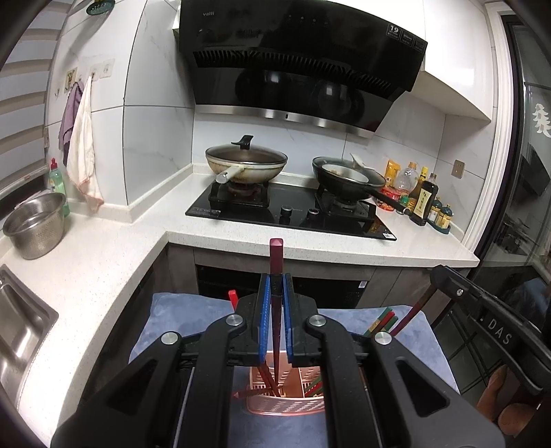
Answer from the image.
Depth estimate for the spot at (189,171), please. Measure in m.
1.008

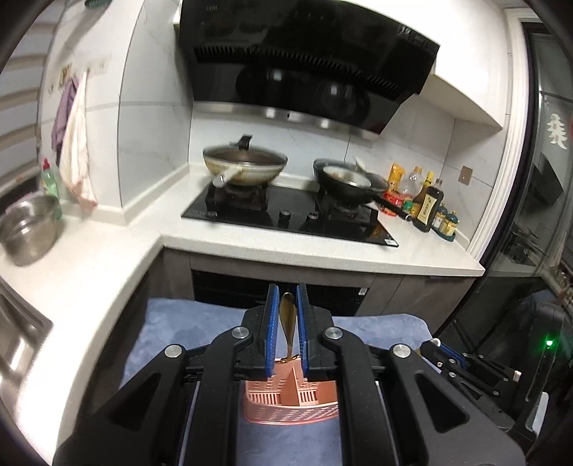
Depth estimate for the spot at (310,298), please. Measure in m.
0.714

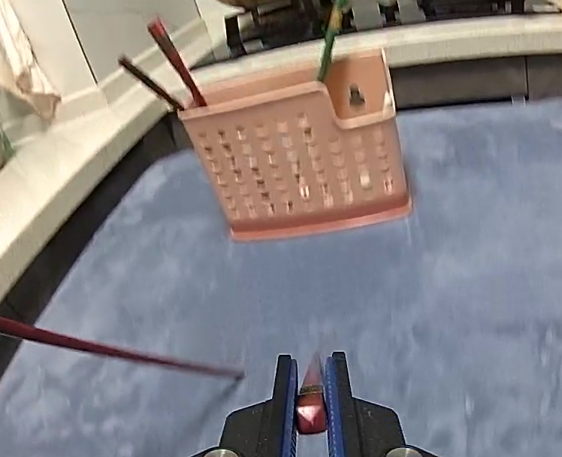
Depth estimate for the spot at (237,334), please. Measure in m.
0.376

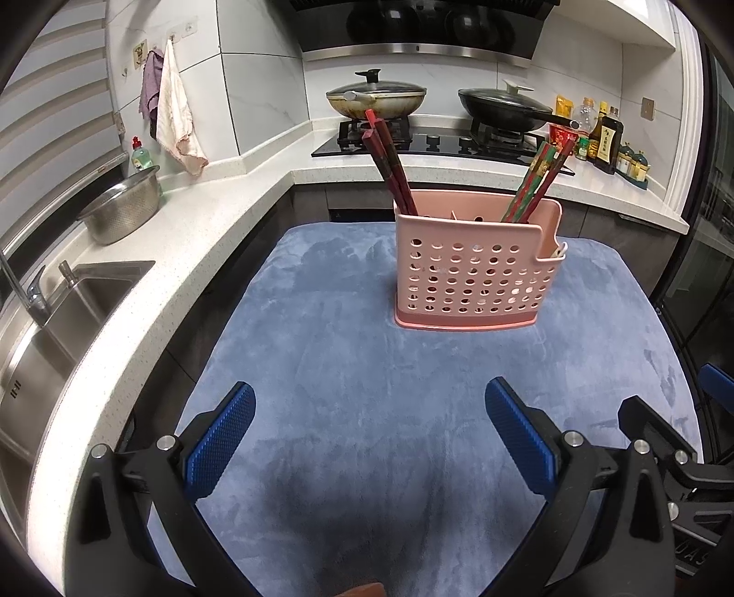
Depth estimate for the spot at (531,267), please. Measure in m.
0.253

